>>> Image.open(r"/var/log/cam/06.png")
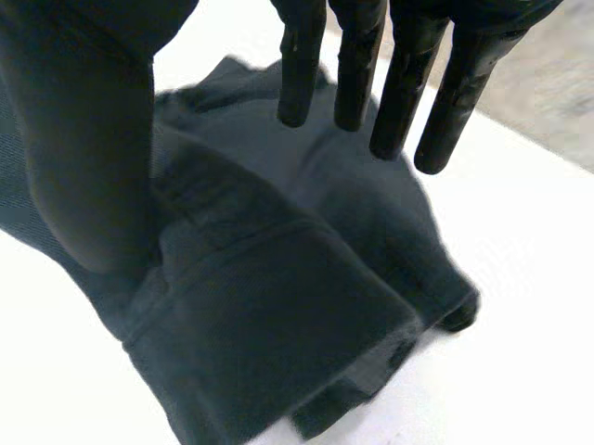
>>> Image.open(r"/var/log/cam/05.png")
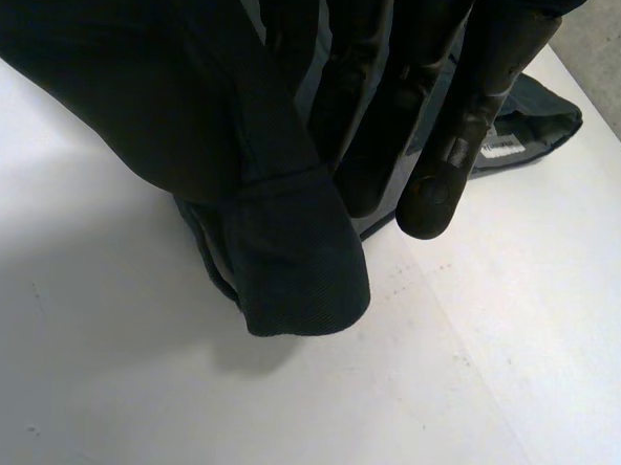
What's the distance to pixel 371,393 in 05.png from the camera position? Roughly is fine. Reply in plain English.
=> The photo places pixel 371,393 in 05.png at a depth of 170 mm.
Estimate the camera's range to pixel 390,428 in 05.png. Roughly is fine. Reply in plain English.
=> The distance between the lens and pixel 390,428 in 05.png is 168 mm.
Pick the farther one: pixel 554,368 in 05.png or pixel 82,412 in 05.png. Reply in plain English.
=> Of pixel 554,368 in 05.png and pixel 82,412 in 05.png, the one with the larger depth is pixel 554,368 in 05.png.
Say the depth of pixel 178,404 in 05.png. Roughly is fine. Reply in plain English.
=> The range from the camera to pixel 178,404 in 05.png is 134 mm.
